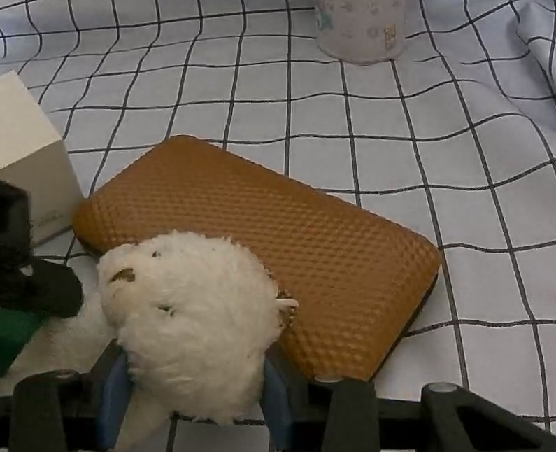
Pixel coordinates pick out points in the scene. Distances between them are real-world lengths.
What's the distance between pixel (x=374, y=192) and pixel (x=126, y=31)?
Roughly 25.3 cm.
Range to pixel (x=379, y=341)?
It's 17.4 cm away.
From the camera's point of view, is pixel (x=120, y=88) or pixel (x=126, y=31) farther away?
Pixel (x=126, y=31).
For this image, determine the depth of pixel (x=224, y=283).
Around 13.0 cm.
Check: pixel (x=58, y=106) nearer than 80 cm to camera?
yes
